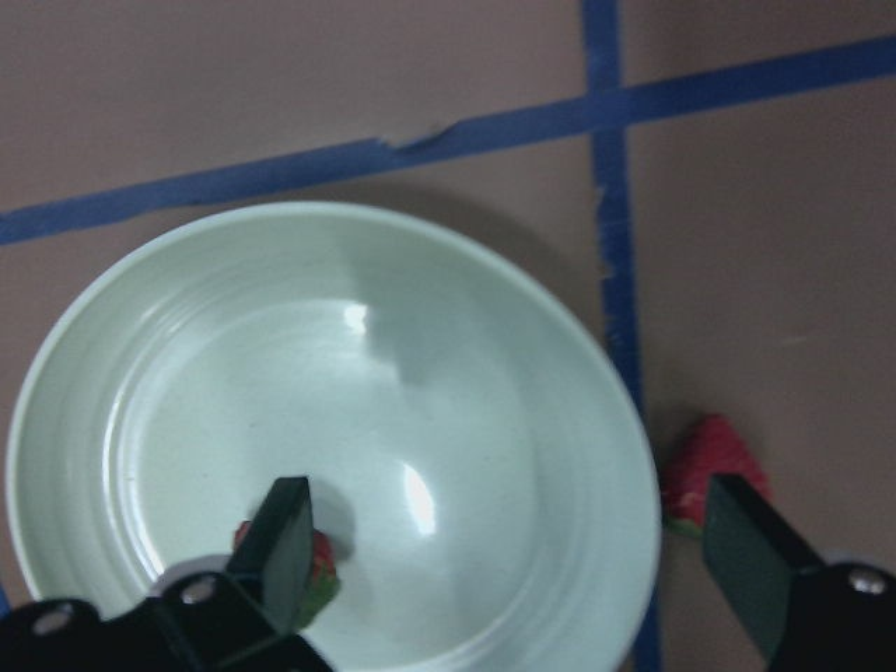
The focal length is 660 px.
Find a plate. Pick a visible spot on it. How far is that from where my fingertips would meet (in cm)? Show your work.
Where the fingertips would meet: pixel (506, 492), depth: about 15.9 cm
Plate: pixel (352, 231), depth: about 17.6 cm
Ahead = object depth - fingertip depth = 17.6 - 15.9 = 1.7 cm
Right of the fingertips: about -4.0 cm
Down from the fingertips: about -6.6 cm
Total distance = sqrt(ahead^2 + right^2 + down^2) = sqrt(1.7^2 + (-4.0)^2 + (-6.6)^2) = 7.9 cm
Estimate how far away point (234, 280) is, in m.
0.188
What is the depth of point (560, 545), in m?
0.204
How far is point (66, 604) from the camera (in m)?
0.096
